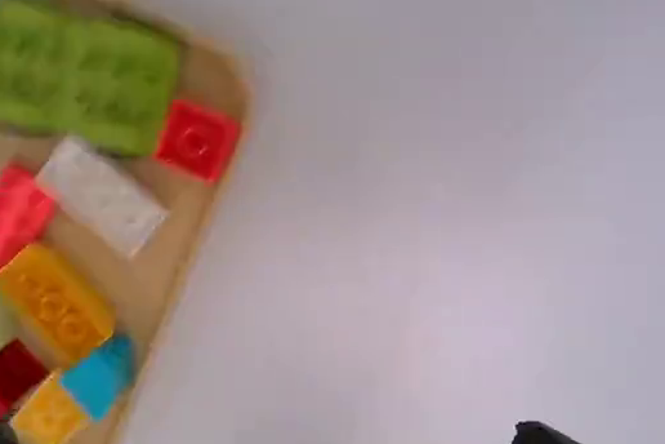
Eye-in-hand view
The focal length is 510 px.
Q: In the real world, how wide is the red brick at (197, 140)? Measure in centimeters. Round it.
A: About 3 centimeters.
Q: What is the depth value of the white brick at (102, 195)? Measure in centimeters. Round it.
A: The camera is 26 centimeters from the white brick at (102, 195).
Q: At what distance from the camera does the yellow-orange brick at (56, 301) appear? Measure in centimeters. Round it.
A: Somewhere near 27 centimeters.
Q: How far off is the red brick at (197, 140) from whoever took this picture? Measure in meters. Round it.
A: It's 0.24 meters away.
